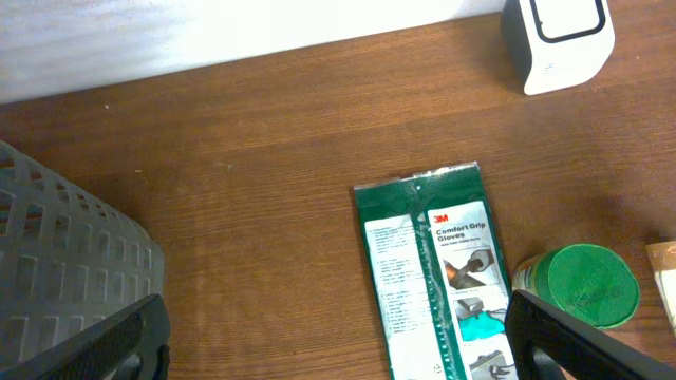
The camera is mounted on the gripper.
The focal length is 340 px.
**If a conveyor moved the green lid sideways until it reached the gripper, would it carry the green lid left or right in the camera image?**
left

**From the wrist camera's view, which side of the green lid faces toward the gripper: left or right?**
left

